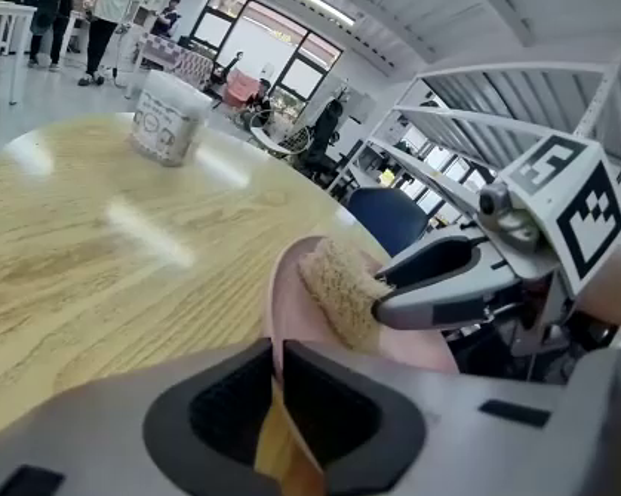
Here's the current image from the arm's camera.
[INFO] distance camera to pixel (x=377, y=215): 117.4 cm
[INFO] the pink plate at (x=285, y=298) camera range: 16.1 cm
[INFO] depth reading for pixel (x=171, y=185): 18.7 cm
